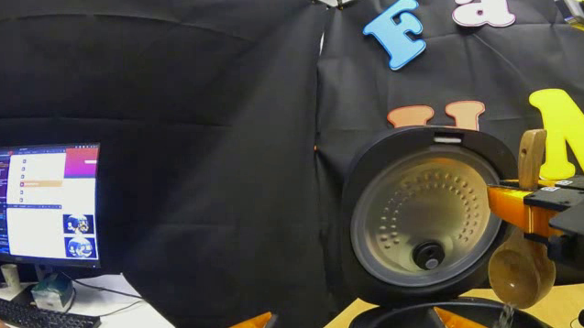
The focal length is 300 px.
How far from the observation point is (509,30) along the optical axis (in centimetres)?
62.1

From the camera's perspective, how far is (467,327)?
9.3 cm

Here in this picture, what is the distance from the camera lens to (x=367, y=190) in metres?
0.283

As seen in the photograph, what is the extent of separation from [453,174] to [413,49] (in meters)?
0.790

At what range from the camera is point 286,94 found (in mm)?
1024

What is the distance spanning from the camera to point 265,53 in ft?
3.237

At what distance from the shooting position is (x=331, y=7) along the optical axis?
114.8 centimetres

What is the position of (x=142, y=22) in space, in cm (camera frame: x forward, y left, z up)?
(72.1, 49.2, 50.2)

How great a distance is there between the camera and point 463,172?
273 mm

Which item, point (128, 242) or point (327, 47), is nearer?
point (128, 242)

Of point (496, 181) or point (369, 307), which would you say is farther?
point (369, 307)

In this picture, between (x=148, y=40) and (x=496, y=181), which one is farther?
(x=148, y=40)

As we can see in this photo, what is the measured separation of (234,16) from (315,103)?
494mm

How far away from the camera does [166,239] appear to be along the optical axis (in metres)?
0.799

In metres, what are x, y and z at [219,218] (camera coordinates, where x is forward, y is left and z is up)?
(0.873, 0.230, -0.185)

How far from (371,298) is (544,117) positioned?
0.698 m

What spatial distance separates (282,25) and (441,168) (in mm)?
996

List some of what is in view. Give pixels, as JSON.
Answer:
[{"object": "monitor", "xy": [32, 202]}, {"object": "wooden spoon", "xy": [521, 272]}, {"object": "keyboard", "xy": [39, 318]}]
